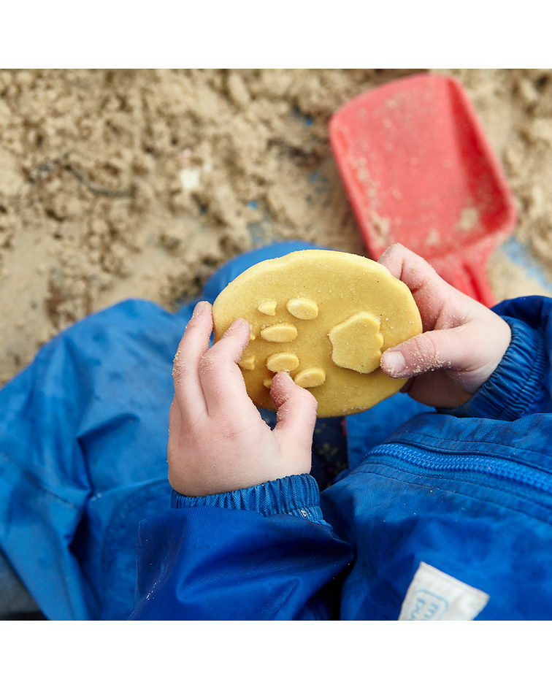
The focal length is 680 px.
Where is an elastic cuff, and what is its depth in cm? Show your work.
Location: (266, 498)
Opposite edges: (171, 501), (318, 496)
Span in the image = sqrt((318 - 171)^2 + (501 - 496)^2) = 147 px
True span ≈ 7.4 cm
Depth = focal length * true span / span in the image = 680 * 7.4 / 147 = 34.2 cm
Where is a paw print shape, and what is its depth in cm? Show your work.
Location: (357, 343)
Opposite edges: (355, 371), (359, 312)
Span in the image = sqrt((359 - 355)^2 + (371 - 312)^2) = 59 px
True span ≈ 3.3 cm
Depth = focal length * true span / span in the image = 680 * 3.3 / 59 = 38.0 cm
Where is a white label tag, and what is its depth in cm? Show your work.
Location: (440, 597)
Opposite edges: (406, 594), (487, 602)
Span in the image = sqrt((487 - 406)^2 + (602 - 594)^2) = 81 px
True span ≈ 3.6 cm
Depth = focal length * true span / span in the image = 680 * 3.6 / 81 = 30.2 cm
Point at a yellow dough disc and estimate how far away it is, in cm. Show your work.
Location: (320, 326)
Opposite edges: (214, 307), (420, 332)
Span in the image = sqrt((420 - 214)^2 + (332 - 307)^2) = 208 px
True span ≈ 11.3 cm
Depth = focal length * true span / span in the image = 680 * 11.3 / 208 = 36.9 cm
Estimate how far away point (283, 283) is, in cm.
35.8
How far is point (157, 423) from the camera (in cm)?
47.7
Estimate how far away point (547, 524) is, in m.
0.307
